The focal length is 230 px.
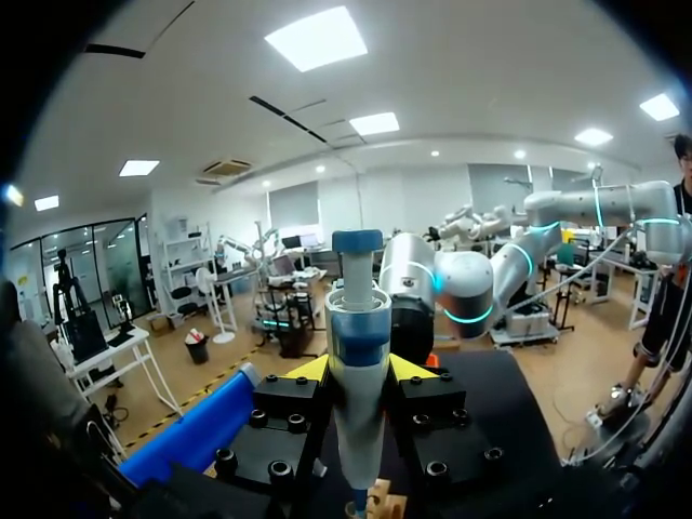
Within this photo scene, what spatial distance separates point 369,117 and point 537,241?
2.681 meters

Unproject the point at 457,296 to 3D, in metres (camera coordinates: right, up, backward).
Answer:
(0.164, -0.043, -0.346)

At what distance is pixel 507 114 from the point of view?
1.993 meters

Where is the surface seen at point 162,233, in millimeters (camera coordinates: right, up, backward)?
(-3708, 719, -3175)

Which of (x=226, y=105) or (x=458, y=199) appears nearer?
(x=226, y=105)

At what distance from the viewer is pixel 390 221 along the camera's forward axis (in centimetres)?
518.4

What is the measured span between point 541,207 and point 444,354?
1.844 feet

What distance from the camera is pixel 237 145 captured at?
258.8 cm

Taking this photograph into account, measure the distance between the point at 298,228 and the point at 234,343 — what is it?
3.992 m

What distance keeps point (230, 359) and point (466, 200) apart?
5.309 m

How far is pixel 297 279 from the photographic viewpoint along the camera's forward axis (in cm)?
208.9

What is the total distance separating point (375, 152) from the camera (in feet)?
12.566

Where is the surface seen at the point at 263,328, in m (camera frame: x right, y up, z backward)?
(-1.179, -0.726, -2.665)

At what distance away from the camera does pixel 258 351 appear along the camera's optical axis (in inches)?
88.86

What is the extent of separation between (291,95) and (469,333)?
2.431 m

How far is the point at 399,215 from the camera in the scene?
16.764 feet

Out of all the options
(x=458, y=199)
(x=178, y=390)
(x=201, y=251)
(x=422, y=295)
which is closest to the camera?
(x=422, y=295)

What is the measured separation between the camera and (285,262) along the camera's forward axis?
94.20 inches

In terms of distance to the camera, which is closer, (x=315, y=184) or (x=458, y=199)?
(x=458, y=199)

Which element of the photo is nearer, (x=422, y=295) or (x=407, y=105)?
(x=422, y=295)

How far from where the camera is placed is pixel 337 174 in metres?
5.176

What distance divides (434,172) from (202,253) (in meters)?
5.461

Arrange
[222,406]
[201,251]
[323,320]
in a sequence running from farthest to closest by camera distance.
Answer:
[201,251]
[323,320]
[222,406]
